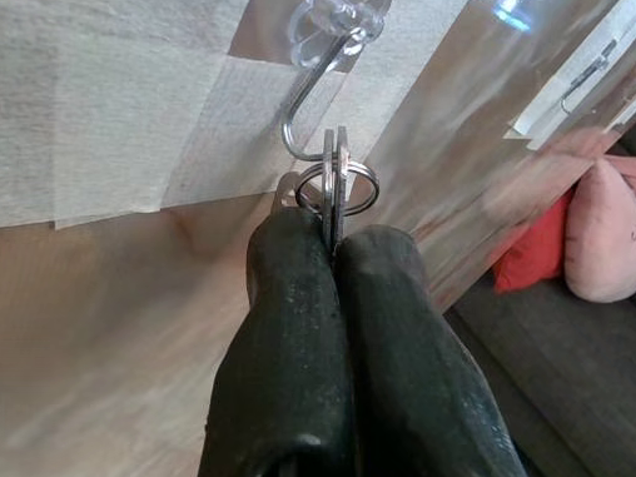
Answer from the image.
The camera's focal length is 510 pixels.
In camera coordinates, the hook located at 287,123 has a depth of 10.6 cm.
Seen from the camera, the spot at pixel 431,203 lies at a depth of 24.0 cm.
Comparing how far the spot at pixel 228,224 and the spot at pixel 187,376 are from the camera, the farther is the spot at pixel 187,376.
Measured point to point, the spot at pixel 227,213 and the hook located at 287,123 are 2.6 cm apart.
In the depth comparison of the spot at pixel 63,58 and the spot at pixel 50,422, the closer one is the spot at pixel 63,58.
